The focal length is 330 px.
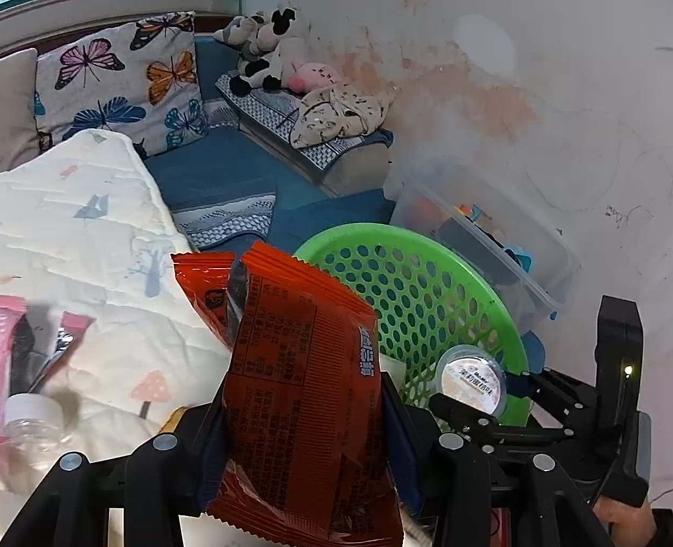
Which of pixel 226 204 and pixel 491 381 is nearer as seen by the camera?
pixel 491 381

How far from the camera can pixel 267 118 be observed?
0.993m

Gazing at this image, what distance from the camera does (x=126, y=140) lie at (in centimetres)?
36.4

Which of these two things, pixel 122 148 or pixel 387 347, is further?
pixel 387 347

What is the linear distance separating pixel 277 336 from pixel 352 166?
2.878ft

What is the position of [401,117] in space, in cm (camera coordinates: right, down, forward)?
(20.9, -48.3, 92.9)

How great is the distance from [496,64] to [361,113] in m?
0.415

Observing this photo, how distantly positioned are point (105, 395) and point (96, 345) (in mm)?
39

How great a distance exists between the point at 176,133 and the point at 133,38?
14.88 inches

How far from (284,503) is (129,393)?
0.475 ft

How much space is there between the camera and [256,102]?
101.9 cm

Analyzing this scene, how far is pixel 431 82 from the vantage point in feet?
2.654

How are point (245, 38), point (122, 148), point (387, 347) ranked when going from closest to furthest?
point (122, 148) → point (387, 347) → point (245, 38)

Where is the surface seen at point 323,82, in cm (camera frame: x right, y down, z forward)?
(-2.8, -61.7, 94.0)

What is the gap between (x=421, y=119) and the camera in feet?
2.909

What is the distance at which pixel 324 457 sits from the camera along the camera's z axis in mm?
88

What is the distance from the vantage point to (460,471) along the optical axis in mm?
63

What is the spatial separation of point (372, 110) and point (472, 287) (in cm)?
73.3

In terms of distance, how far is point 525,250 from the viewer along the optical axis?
78.1 centimetres

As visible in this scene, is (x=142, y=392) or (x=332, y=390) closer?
(x=332, y=390)

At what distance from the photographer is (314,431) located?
9.0cm

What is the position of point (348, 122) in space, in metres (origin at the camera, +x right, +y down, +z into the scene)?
(0.039, -0.412, 0.834)

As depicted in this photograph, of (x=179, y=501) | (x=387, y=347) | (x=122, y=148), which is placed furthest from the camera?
(x=387, y=347)
